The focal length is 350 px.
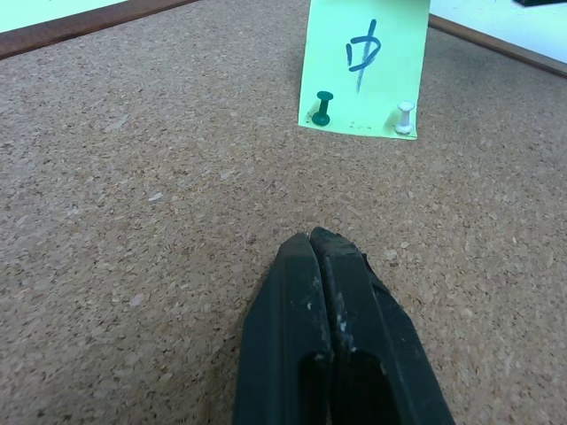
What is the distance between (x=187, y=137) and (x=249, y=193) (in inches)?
1.43

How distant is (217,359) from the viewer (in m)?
0.083

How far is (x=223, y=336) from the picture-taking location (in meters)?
0.087

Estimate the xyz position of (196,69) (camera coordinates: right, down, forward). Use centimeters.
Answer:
(-4.1, -6.9, 16.3)

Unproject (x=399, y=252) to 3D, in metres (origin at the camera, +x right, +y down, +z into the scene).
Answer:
(0.037, 0.012, 0.110)

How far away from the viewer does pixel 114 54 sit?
16.4 centimetres

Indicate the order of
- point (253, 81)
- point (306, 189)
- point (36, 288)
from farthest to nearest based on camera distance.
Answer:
point (253, 81), point (306, 189), point (36, 288)

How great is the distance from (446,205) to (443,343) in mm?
53

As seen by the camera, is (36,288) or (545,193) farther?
(545,193)

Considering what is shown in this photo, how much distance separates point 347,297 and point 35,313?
75 mm

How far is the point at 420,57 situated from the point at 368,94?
2.9 cm

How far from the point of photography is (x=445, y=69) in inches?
7.79

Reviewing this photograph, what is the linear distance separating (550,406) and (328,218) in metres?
0.076

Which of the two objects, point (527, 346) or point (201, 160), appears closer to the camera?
point (527, 346)

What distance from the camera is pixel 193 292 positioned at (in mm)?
93

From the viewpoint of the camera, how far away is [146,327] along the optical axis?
0.086m

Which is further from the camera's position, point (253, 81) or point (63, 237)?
point (253, 81)

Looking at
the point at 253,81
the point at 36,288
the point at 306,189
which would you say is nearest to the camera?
the point at 36,288

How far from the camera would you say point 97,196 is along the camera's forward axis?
109mm

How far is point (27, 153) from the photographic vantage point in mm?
117

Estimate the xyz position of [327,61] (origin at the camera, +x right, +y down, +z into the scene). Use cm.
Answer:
(2.0, -7.1, 15.9)

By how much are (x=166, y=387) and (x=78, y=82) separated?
0.132 meters

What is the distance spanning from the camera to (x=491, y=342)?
0.095 metres
